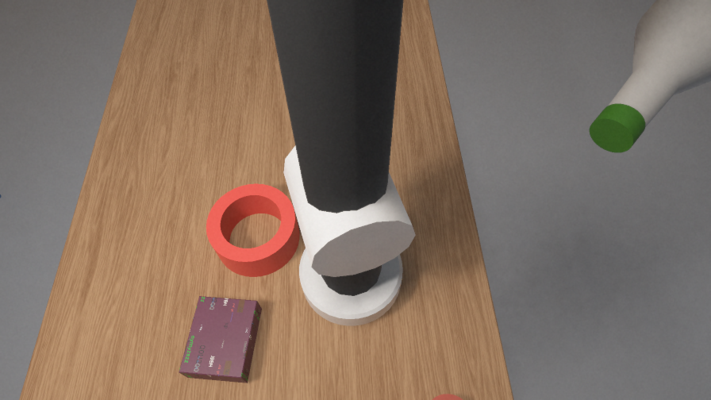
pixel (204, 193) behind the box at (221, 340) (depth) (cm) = 13.9
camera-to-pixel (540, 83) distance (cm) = 196.3
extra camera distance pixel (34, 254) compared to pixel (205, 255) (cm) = 97.8
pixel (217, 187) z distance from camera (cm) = 66.9
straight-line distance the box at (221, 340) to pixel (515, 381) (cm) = 109.6
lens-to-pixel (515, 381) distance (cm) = 135.6
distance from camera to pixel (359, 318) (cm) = 53.7
